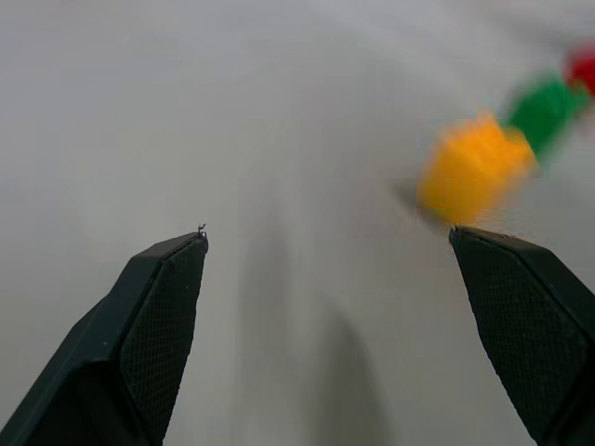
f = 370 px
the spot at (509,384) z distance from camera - 7 cm
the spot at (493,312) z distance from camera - 8 cm
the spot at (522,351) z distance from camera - 7 cm
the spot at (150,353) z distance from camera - 6 cm
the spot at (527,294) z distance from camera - 7 cm
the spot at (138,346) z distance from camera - 6 cm
